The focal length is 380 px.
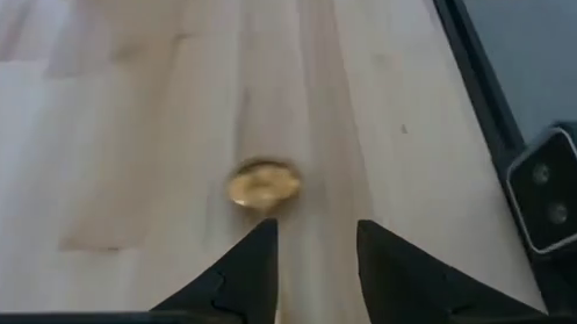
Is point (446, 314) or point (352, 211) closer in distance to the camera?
point (446, 314)

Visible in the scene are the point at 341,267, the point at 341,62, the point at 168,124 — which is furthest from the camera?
the point at 341,62

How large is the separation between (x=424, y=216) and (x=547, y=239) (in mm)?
53

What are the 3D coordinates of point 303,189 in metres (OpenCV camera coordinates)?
(0.008, 0.015, 0.205)

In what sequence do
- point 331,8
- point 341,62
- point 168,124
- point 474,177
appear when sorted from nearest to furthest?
point 474,177 < point 168,124 < point 341,62 < point 331,8

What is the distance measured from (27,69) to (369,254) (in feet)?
0.921

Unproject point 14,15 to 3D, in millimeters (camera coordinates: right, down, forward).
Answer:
(-217, -116, 295)

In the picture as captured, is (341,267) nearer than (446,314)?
No

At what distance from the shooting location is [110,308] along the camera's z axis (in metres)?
0.175

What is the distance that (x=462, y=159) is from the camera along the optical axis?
21.1 centimetres

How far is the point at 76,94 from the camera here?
0.247 m

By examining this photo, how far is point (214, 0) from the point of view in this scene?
0.294 metres

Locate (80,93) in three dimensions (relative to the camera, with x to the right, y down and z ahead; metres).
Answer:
(-0.138, -0.045, 0.248)

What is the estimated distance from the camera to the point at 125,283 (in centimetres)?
18.0

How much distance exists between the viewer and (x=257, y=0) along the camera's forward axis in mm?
291

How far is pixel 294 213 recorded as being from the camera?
0.197 metres

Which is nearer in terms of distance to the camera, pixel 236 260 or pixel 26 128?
pixel 236 260

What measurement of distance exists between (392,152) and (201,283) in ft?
0.553

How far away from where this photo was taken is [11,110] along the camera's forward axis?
24.2 cm

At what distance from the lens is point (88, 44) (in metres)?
0.273

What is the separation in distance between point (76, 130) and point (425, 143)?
21.1 centimetres

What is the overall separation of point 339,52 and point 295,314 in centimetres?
17.2

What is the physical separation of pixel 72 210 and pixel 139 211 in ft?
0.125
